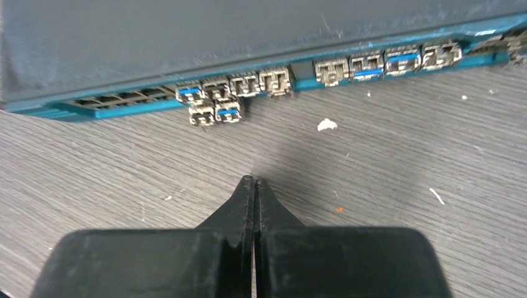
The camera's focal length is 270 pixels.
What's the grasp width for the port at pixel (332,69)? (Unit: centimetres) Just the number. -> 1.4
